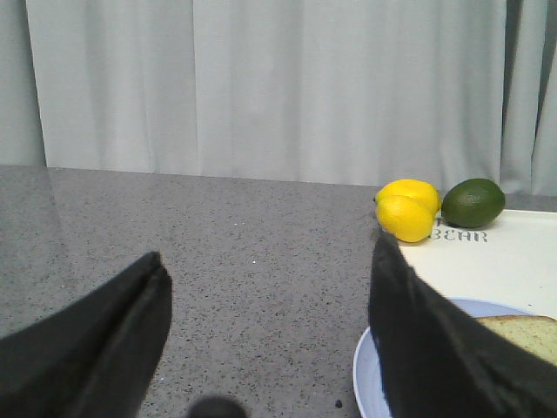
Distance, the surface at (511, 131) to the surface at (192, 289)?
1) 55.5 cm 2) 105.6 cm 3) 29.2 cm 4) 15.4 cm
1
Distance, the surface at (527, 232) to the surface at (117, 92)?
1) 44.8 cm 2) 150.3 cm 3) 100.4 cm 4) 67.1 cm
4
Distance, the surface at (499, 327) to the surface at (520, 335)?
1.5 cm
Estimate depth: the surface at (520, 335).
1) 16.7 cm 2) 32.3 cm
2
Depth of the surface at (499, 327) from the viewer?
1) 18.4 cm 2) 10.3 cm 3) 33.1 cm 4) 59.4 cm
3
between the surface at (527, 232) and the surface at (511, 131) which is further from camera
1) the surface at (511, 131) 2) the surface at (527, 232)
1
